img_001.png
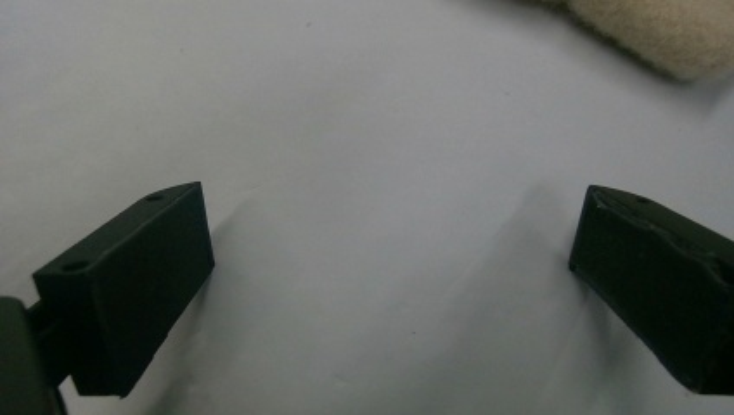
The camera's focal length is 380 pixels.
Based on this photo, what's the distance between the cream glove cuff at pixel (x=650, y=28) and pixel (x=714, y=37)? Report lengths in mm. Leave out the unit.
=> 17
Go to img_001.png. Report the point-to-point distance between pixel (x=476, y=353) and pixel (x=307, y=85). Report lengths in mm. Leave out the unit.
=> 94
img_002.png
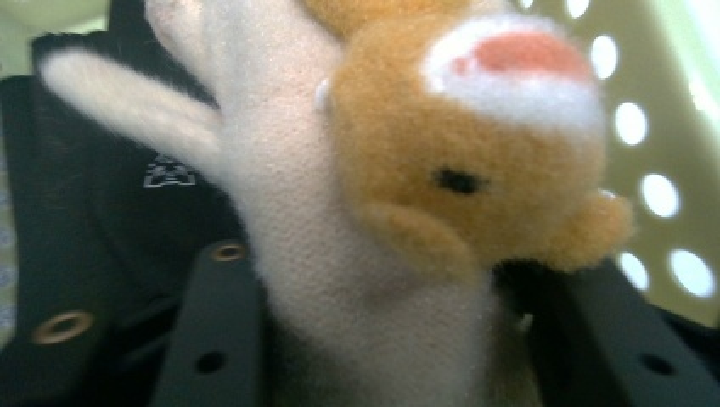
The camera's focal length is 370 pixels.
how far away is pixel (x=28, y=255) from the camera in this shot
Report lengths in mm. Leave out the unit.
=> 129
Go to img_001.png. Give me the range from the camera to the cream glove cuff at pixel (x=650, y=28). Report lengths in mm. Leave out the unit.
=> 123
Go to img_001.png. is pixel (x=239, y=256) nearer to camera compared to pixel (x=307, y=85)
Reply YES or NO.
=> YES.
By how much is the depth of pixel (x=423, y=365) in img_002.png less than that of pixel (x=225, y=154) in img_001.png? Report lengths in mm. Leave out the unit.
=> 44
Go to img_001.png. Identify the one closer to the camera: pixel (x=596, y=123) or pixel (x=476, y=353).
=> pixel (x=476, y=353)
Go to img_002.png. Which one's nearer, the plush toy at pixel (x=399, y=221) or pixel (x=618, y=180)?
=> plush toy at pixel (x=399, y=221)
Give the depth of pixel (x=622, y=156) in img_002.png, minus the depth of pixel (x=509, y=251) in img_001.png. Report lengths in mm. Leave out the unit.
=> 35
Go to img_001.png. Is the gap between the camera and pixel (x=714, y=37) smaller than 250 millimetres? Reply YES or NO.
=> YES.
